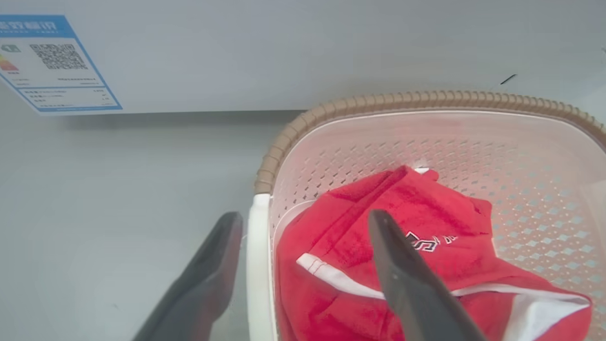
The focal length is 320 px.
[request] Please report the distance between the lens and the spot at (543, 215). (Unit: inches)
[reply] 11.1 in
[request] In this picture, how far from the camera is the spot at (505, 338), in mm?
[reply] 176 mm
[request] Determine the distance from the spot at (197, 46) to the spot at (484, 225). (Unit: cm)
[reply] 26.5 cm
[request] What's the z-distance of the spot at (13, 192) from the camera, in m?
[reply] 0.291 m
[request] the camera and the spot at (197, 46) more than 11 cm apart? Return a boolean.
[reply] true
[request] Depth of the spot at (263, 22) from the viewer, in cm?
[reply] 21.9 cm
